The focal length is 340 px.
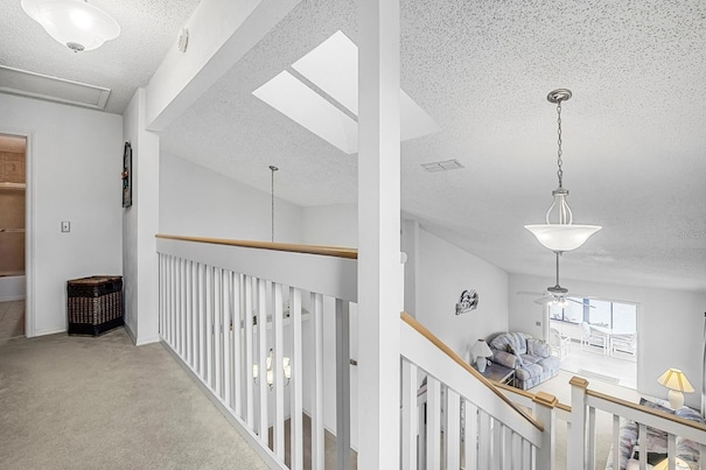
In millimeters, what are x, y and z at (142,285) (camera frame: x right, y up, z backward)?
(-1834, -437, -2917)

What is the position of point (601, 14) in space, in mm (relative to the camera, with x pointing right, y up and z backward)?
(1105, 983, -1539)

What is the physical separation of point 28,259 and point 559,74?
464 cm

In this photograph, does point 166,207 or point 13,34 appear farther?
point 166,207

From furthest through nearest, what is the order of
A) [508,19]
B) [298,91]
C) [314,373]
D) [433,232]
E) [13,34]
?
[433,232] → [298,91] → [13,34] → [508,19] → [314,373]

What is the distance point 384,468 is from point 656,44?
7.07ft

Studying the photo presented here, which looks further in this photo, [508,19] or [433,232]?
[433,232]

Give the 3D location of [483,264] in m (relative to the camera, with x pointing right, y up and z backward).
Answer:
(2.83, -0.63, -7.45)

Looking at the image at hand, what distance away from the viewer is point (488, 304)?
7.73 meters

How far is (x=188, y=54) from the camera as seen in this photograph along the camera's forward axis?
211 cm

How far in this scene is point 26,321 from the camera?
3.19m

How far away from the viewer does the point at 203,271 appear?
6.89ft

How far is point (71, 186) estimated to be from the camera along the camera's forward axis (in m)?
3.45

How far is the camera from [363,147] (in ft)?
3.12

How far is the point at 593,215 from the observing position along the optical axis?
353cm

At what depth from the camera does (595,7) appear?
1.51 m

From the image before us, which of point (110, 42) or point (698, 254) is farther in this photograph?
point (698, 254)

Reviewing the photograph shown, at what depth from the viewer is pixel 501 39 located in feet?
5.83

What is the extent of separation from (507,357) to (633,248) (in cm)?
377

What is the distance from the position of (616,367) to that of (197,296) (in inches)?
356

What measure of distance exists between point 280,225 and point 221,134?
2.37 meters

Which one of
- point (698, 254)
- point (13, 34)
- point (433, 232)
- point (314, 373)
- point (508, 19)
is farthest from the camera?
point (433, 232)

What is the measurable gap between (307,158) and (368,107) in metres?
3.02
